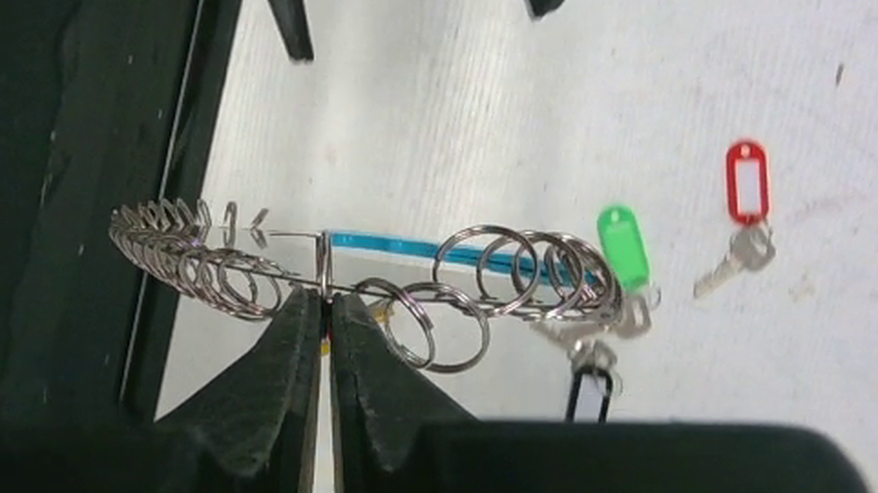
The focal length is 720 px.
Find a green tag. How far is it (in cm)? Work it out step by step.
Position in the image: (621, 238)
Edge pixels: (612, 207), (634, 286)
Size in pixels = sqrt((634 - 612)^2 + (286 - 207)^2) = 82 px
True size: about 4.6 cm
Depth = focal length * true size / size in pixels = 720 * 4.6 / 82 = 40.4 cm
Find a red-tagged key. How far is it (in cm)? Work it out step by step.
Position in the image: (747, 174)
Edge pixels: (745, 141), (749, 224)
Size in pixels = sqrt((749 - 745)^2 + (224 - 141)^2) = 83 px
True size: about 4.8 cm
Depth = focal length * true size / size in pixels = 720 * 4.8 / 83 = 41.6 cm
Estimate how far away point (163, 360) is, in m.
0.411
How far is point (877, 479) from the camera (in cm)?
41.0
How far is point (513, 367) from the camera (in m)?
0.409
